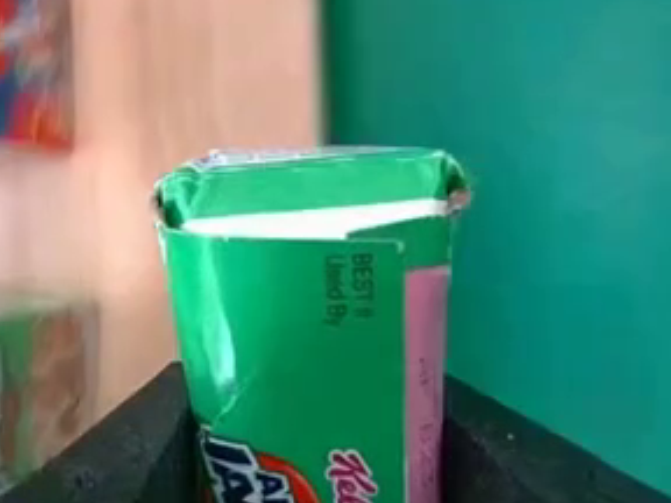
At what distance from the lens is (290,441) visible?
0.08 meters

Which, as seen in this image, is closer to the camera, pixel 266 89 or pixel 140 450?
pixel 140 450

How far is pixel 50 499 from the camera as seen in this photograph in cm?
6.3

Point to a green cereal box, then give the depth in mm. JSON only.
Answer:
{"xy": [311, 373], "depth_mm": 80}

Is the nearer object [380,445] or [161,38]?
[380,445]

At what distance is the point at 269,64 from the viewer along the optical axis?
10.16 inches

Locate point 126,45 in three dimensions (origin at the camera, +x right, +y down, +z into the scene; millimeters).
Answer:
(-76, -75, 268)

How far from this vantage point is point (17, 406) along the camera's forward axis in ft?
0.74

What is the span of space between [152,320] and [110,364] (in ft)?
0.08

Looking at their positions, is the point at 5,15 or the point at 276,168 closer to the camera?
the point at 276,168

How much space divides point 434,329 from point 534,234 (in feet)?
0.71

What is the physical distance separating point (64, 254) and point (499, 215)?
165 millimetres

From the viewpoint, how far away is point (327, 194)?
81mm

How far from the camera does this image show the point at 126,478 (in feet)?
0.22

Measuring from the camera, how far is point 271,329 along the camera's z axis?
3.15 inches

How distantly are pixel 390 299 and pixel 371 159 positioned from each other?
0.01m

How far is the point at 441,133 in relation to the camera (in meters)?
0.29

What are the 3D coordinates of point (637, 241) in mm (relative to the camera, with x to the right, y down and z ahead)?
(105, -4, 284)
